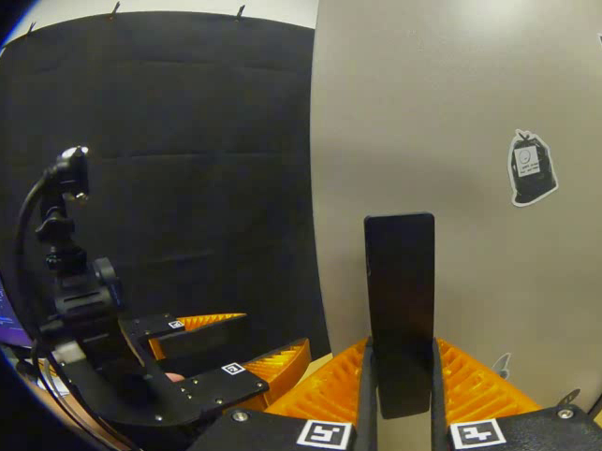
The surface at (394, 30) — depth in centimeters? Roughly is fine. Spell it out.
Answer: fourteen centimetres
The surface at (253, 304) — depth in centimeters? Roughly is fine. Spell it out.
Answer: one hundred centimetres
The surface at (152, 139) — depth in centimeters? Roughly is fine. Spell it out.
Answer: eighty-one centimetres
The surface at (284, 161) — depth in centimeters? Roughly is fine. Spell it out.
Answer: one hundred three centimetres
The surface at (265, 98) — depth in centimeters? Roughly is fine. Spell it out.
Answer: ninety-seven centimetres
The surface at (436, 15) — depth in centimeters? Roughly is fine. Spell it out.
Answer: thirteen centimetres
